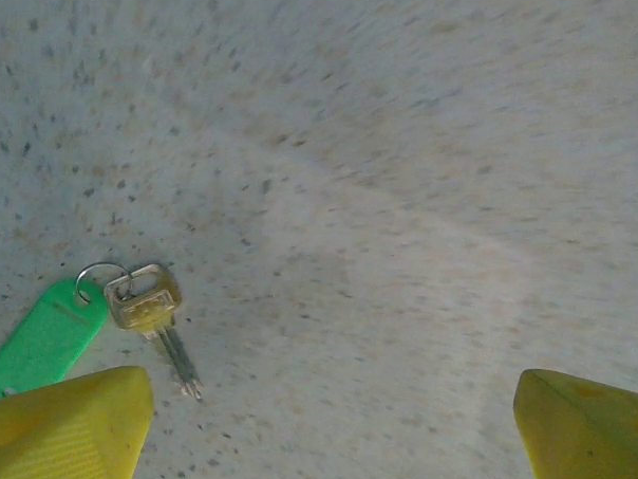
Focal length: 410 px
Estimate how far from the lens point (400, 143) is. about 16.8 cm
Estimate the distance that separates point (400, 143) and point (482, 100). about 4.3 cm
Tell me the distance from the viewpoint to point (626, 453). about 6.0 cm
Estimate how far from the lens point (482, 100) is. about 17.5 cm
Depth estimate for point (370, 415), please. about 17.5 cm
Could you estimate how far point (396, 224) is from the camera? about 17.0 cm
